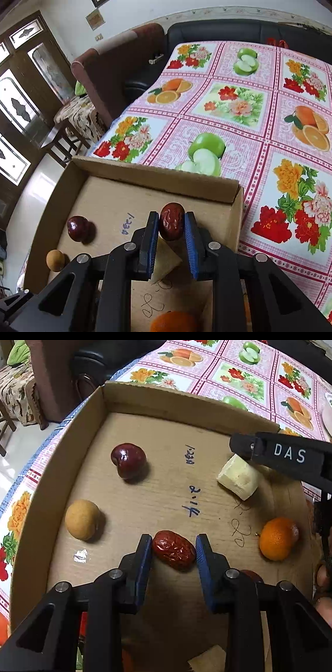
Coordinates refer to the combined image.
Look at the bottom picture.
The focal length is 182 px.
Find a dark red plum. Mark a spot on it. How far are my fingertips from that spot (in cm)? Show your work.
Where the fingertips would meet: pixel (173, 540), depth ~ 13.1 cm
Dark red plum: pixel (128, 460), depth ~ 13.4 cm
Ahead = object depth - fingertip depth = 13.4 - 13.1 = 0.3 cm
Right of the fingertips ~ -3.4 cm
Down from the fingertips ~ -5.9 cm
Distance = sqrt(ahead**2 + right**2 + down**2) = sqrt(0.3**2 + (-3.4)**2 + (-5.9)**2) = 6.8 cm
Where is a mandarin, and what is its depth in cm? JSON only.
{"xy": [277, 538], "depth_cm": 11.8}
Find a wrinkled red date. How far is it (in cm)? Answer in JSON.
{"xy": [173, 554], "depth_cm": 11.3}
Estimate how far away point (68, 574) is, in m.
0.109
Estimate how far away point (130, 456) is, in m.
0.135
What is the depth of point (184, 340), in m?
0.289
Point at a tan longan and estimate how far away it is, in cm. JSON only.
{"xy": [83, 519], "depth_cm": 10.9}
